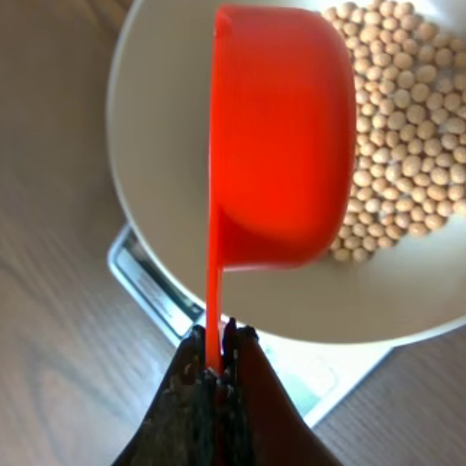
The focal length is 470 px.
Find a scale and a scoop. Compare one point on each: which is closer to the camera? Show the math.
Scale: pixel (319, 370), depth ≈ 22.8 cm
Scoop: pixel (284, 106), depth ≈ 9.2 cm
Comparison: 9.2 < 22.8
Closer to the camera: scoop
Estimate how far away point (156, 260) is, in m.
0.178
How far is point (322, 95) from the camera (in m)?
0.093
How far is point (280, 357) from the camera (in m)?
0.238
